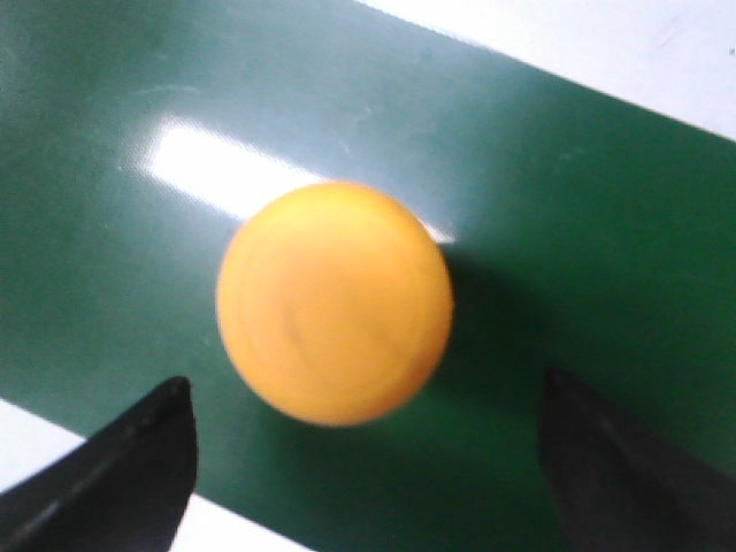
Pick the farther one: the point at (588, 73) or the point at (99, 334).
point at (588, 73)

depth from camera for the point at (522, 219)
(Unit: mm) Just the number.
158

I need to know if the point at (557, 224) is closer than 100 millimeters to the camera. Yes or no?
no

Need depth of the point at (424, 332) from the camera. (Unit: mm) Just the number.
96

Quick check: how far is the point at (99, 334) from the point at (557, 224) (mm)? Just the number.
136

